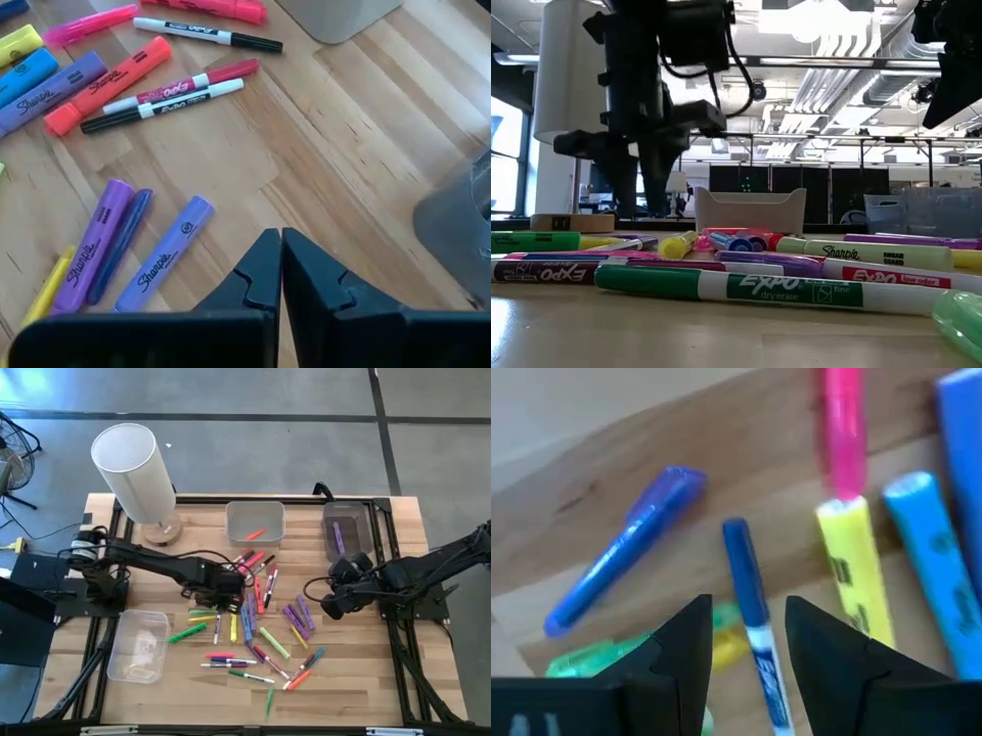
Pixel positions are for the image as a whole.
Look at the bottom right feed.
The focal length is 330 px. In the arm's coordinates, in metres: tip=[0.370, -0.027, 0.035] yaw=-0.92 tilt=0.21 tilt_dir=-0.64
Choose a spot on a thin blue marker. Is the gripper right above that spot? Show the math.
Thin blue marker: pixel (752, 613)
Where the gripper would land: (738, 586)
Error right in the picture ≈ 0.005 m
Error up in the picture ≈ -0.013 m
Picture right, in the arm's axes = (cos(yaw), sin(yaw)) = (cos(-0.92), sin(-0.92)) = (0.606, -0.796)
Picture up, in the arm's axes = (-sin(yaw), cos(yaw)) = (0.796, 0.606)
Move = error right × picture right + error up × picture up = 0.005 × (0.606, -0.796) + (-0.013) × (0.796, 0.606) = (-0.007, -0.012) m
Target = tip + move = (0.370, -0.027) + (-0.007, -0.012) = (0.363, -0.039) m
Distance to move = √((-0.007)² + (-0.012)²) = 0.014 m
Lined up (within 0.02 m)? 0.014 < 0.02, so yes
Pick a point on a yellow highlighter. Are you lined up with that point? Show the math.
Yellow highlighter: pixel (852, 562)
Where the gripper would land: (738, 586)
Error right in the picture ≈ 0.042 m
Error up in the picture ≈ 0.011 m
Picture right, in the arm's axes = (cos(yaw), sin(yaw)) = (cos(-0.92), sin(-0.92)) = (0.606, -0.796)
Picture up, in the arm's axes = (-sin(yaw), cos(yaw)) = (0.796, 0.606)
Move = error right × picture right + error up × picture up = 0.042 × (0.606, -0.796) + 0.011 × (0.796, 0.606) = (0.034, -0.027) m
Target = tip + move = (0.370, -0.027) + (0.034, -0.027) = (0.404, -0.054) m
Distance to move = √(0.034² + (-0.027)²) = 0.043 m
Lined up (within 0.02 m)? 0.043 ≥ 0.02, so no
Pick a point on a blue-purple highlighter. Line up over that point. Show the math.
Blue-purple highlighter: pixel (625, 547)
Where the gripper would land: (738, 586)
Error right in the picture ≈ -0.042 m
Error up in the picture ≈ 0.019 m
Picture right, in the arm's axes = (cos(yaw), sin(yaw)) = (cos(-0.92), sin(-0.92)) = (0.606, -0.796)
Picture up, in the arm's axes = (-sin(yaw), cos(yaw)) = (0.796, 0.606)
Move = error right × picture right + error up × picture up = -0.042 × (0.606, -0.796) + 0.019 × (0.796, 0.606) = (-0.010, 0.045) m
Target = tip + move = (0.370, -0.027) + (-0.010, 0.045) = (0.360, 0.018) m
Distance to move = √((-0.010)² + 0.045²) = 0.046 m
Lined up before the move (within 0.02 m)? 0.046 ≥ 0.02, so no
